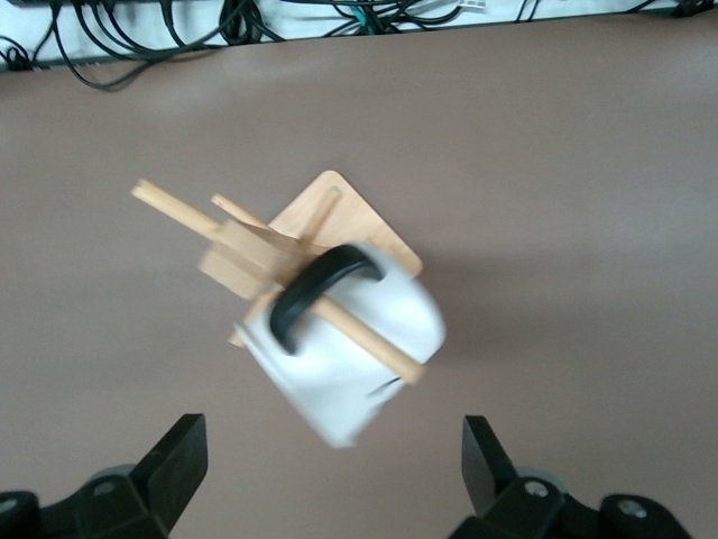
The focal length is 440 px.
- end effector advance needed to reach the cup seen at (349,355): 7cm
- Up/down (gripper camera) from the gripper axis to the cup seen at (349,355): up
